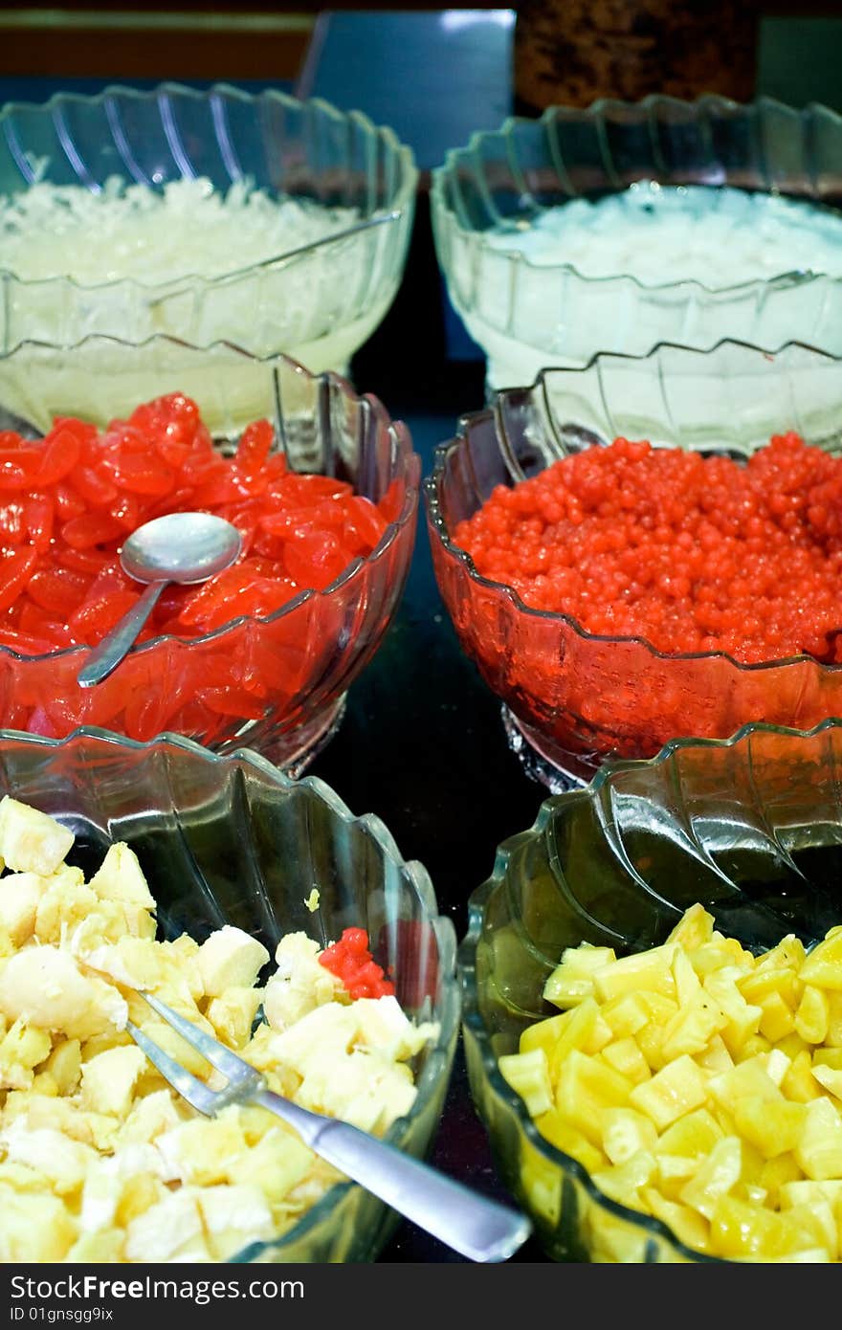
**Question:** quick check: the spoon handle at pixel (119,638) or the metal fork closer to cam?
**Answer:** That would be the metal fork.

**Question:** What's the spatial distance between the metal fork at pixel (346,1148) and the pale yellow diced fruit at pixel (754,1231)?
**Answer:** About 122 mm, straight-line.

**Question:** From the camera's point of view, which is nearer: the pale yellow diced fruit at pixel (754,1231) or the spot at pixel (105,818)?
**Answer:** Closer: the pale yellow diced fruit at pixel (754,1231)

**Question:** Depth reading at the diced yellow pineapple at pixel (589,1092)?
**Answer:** Estimated at 666 mm.

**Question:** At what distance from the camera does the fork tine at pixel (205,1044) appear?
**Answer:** I'd say 679 mm.

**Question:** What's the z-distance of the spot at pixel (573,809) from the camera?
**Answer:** Somewhere near 745 mm.

